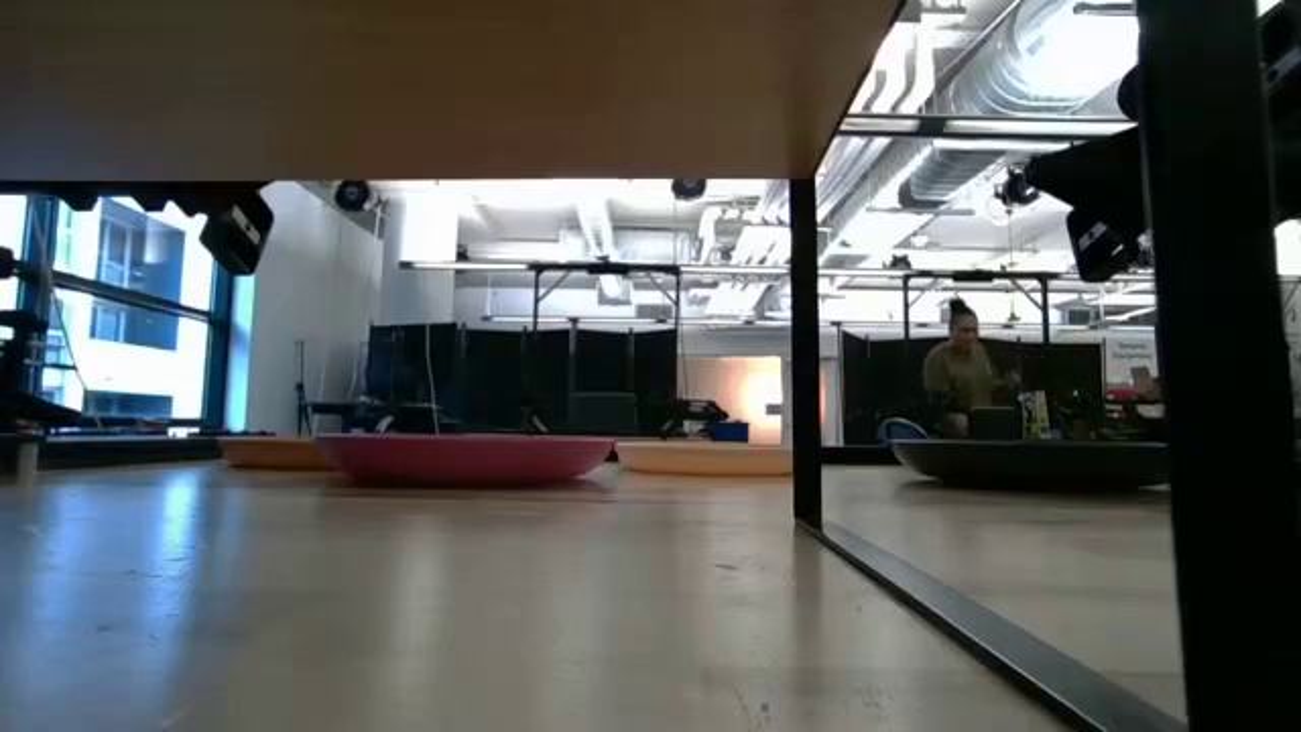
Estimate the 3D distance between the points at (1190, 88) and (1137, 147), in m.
0.06
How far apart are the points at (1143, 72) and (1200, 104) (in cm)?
4.2
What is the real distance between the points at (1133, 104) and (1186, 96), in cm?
3.6
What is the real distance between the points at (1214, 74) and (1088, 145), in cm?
8.2
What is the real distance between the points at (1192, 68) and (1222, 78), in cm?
1.6
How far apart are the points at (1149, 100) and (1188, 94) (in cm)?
2.5
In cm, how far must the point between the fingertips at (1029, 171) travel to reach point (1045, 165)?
0.9
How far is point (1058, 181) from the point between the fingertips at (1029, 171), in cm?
1.6
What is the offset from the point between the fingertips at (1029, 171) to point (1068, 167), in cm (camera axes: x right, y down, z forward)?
1.6, 0.1, -1.0
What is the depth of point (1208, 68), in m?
0.38
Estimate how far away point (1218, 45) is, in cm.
37.0
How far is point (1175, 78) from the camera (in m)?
0.39
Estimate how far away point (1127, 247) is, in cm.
43.5
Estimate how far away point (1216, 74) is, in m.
0.38
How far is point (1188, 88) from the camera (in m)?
0.39
